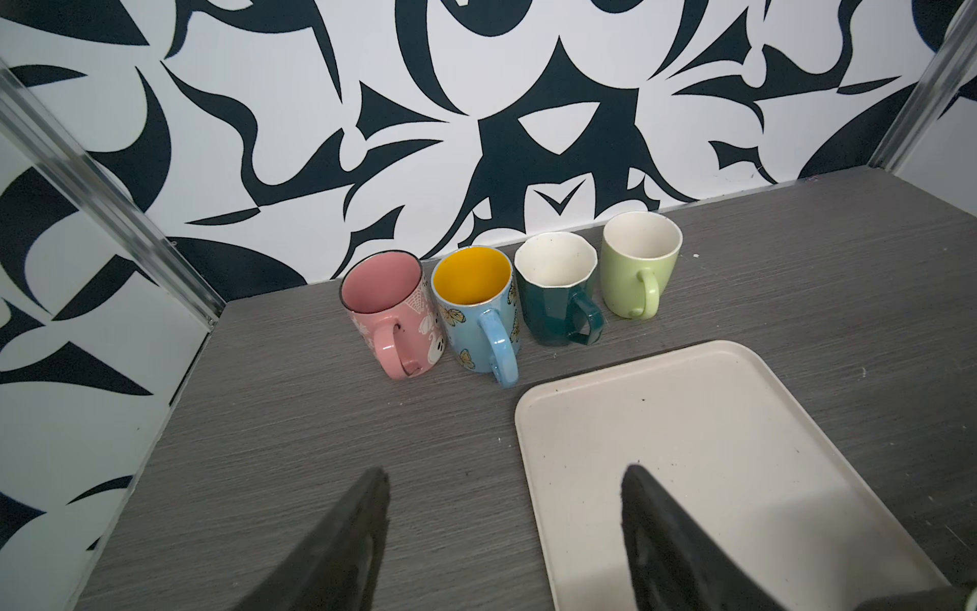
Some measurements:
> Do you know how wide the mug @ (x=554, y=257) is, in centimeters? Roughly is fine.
7
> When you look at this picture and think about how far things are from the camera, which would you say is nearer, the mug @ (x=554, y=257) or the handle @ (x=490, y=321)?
handle
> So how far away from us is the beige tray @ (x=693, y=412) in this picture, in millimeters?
345
